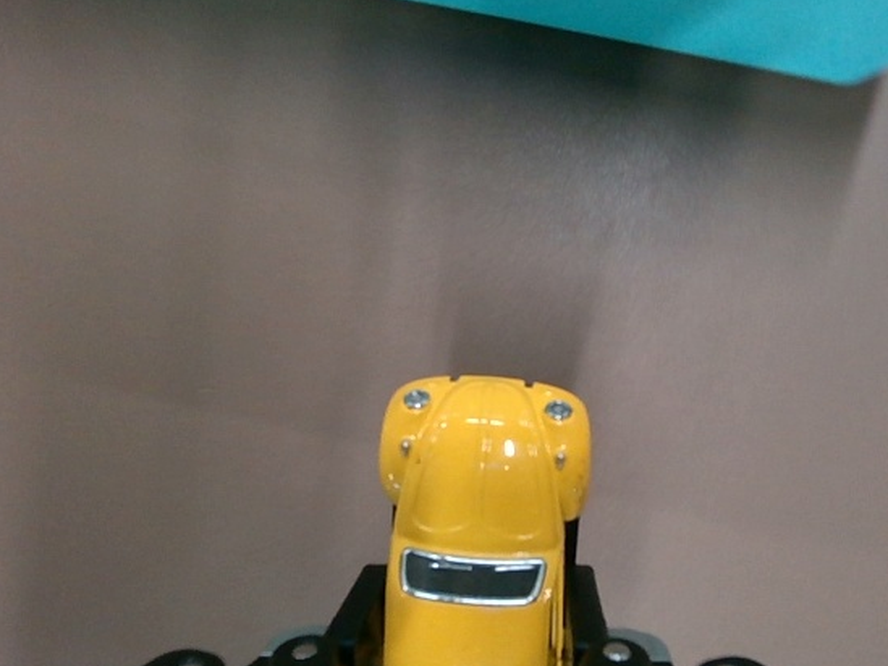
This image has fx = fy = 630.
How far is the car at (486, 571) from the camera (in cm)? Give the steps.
Real span ≈ 4.0 cm
Edge pixels: (386, 571), (567, 572)
Span in the image = √((567 - 386)² + (572 - 571)²) = 181 px
Distance from the camera = focal length · real span / span in the image = 630 · 4.0 / 181 = 13.9 cm
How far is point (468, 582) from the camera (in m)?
0.13
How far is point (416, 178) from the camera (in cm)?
23.1
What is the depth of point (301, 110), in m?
0.23
